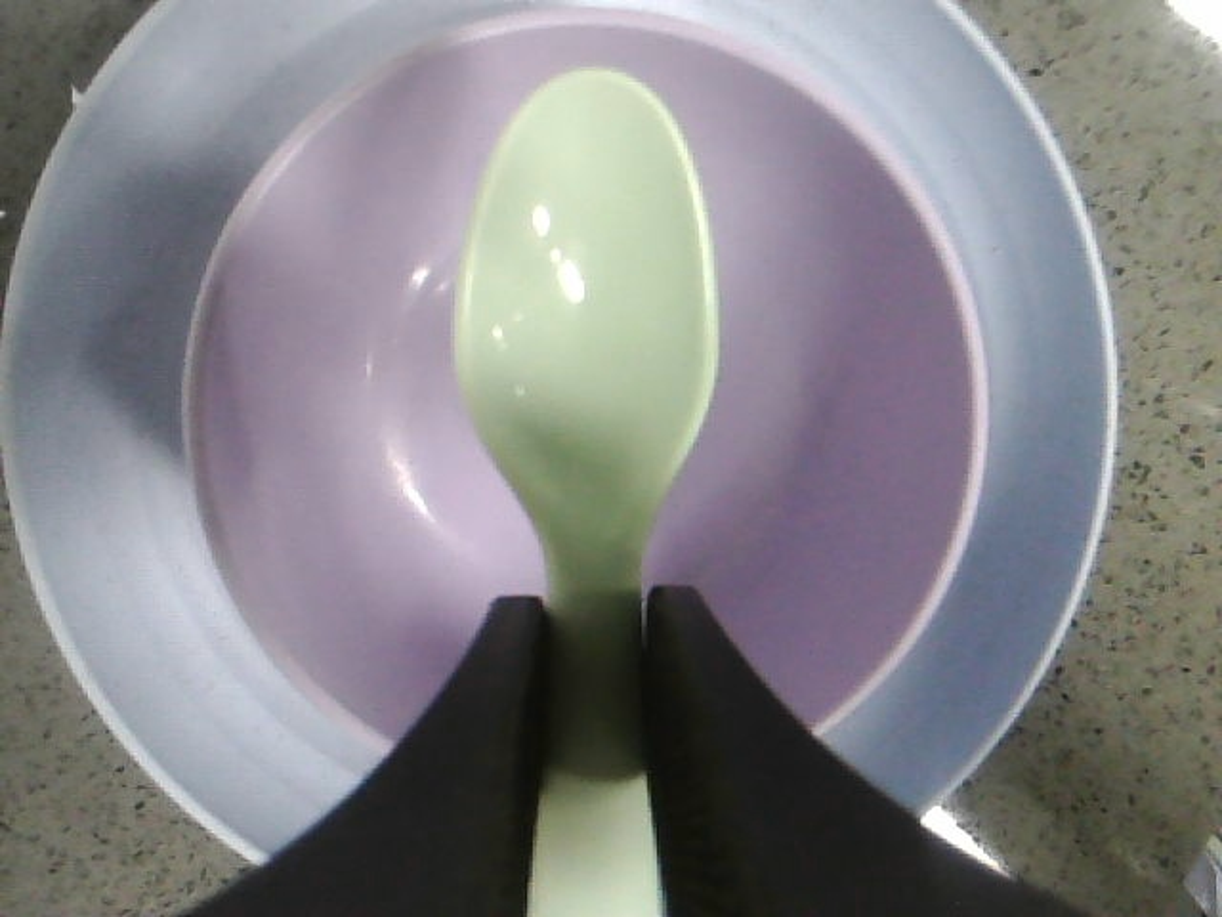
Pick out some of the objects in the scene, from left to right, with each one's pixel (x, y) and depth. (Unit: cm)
1. light blue plate: [128, 211], 18.9 cm
2. purple bowl: [358, 520], 18.8 cm

